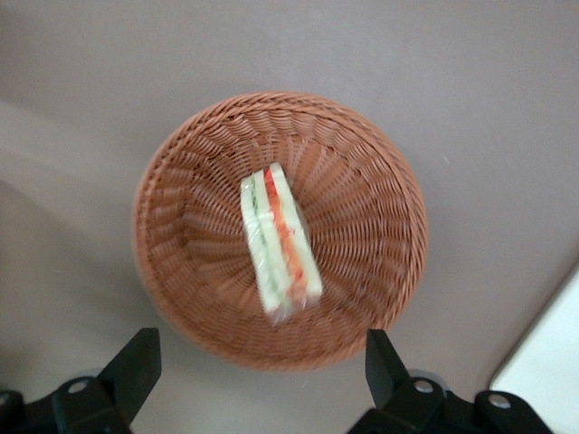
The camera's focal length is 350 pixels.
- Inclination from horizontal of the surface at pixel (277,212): 55 degrees
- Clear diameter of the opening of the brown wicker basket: 0.276m
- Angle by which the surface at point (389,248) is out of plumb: 33 degrees
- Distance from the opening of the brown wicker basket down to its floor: 0.045m
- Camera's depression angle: 74 degrees
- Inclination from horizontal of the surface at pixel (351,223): 3 degrees
